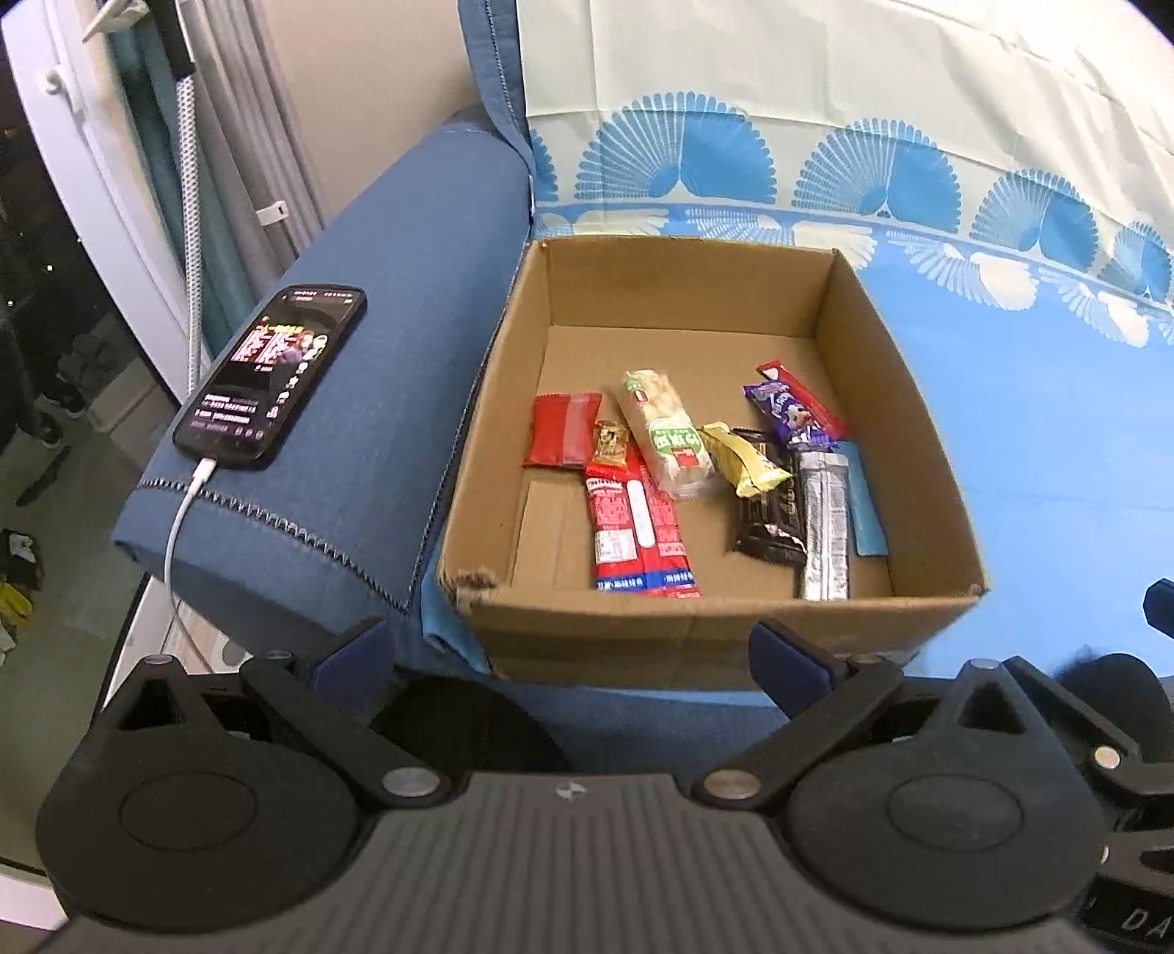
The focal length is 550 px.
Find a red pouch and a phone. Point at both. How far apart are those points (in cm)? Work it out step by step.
Red pouch: pixel (561, 428), depth ≈ 42.5 cm
Phone: pixel (271, 374), depth ≈ 30.1 cm
Difference across the image ≈ 18.2 cm
Depth difference = 42.5 - 30.1 = 12.4 cm
Distance = √(difference across the image² + depth difference²) = √(18.2² + 12.4²) = 22.0 cm
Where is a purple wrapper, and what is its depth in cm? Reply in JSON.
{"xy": [789, 414], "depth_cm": 40.5}
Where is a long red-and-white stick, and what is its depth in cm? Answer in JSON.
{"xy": [639, 524], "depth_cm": 37.1}
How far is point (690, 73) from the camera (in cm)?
54.3
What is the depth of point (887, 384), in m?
0.35
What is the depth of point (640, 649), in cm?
28.3
